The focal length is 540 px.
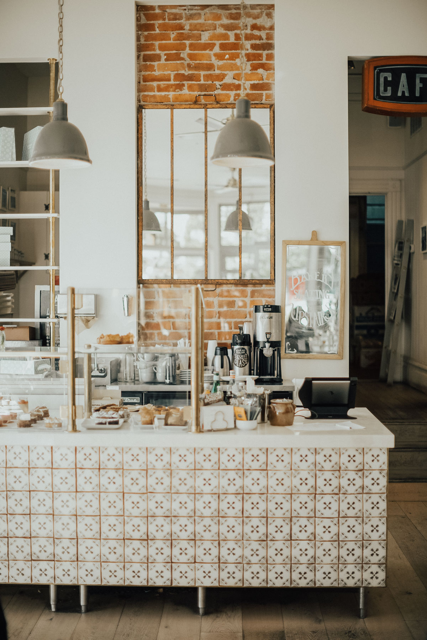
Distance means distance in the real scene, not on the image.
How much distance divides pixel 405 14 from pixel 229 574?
423cm

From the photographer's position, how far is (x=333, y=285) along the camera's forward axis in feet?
14.3

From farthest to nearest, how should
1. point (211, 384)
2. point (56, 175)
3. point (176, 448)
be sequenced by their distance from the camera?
point (56, 175)
point (211, 384)
point (176, 448)

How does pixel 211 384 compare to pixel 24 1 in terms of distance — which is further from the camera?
pixel 24 1

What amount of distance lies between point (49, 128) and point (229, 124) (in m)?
0.87

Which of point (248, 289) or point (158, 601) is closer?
point (158, 601)

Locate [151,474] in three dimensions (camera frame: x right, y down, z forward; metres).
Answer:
(-0.29, 0.72, 2.55)

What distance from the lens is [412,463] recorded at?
4637 mm

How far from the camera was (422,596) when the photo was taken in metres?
2.72

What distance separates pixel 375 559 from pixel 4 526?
5.75ft

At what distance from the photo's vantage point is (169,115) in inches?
175

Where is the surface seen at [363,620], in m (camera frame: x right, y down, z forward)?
(0.70, 1.40, 2.53)

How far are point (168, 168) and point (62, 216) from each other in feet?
3.10

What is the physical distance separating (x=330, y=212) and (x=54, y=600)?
3276 millimetres

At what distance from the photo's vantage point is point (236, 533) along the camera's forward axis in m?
2.54

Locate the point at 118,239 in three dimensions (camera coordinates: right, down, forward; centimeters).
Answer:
(-77, -66, 440)

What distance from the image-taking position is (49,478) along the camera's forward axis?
2578 millimetres

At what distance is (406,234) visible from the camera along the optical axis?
708cm

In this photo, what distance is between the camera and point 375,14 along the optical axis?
427 centimetres

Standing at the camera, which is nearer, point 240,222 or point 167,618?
point 167,618

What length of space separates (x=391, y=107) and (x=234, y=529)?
347 cm

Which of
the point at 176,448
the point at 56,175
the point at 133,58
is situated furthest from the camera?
the point at 56,175

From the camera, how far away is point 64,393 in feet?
8.76
